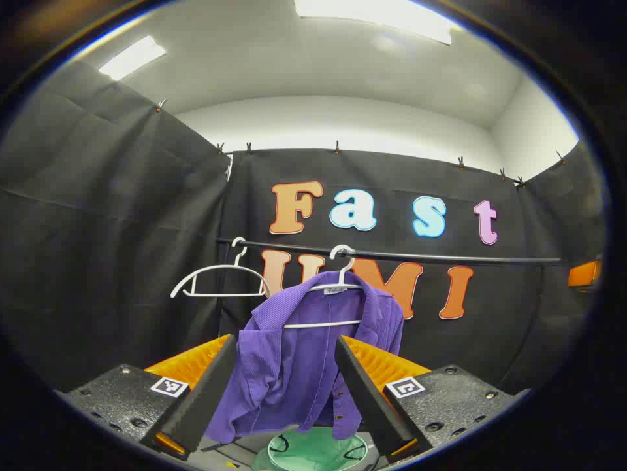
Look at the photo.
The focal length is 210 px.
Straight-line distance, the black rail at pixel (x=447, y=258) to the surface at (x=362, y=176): 31.5 in.
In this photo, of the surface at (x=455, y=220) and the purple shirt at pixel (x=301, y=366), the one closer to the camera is the purple shirt at pixel (x=301, y=366).
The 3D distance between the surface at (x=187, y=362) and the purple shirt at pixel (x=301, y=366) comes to 16.2 in.
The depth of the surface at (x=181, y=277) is 31.5 in.
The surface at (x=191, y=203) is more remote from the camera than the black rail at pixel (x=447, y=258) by 21.7 in.
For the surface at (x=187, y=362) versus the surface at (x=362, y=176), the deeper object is the surface at (x=362, y=176).
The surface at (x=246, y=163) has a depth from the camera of 48.1 in.
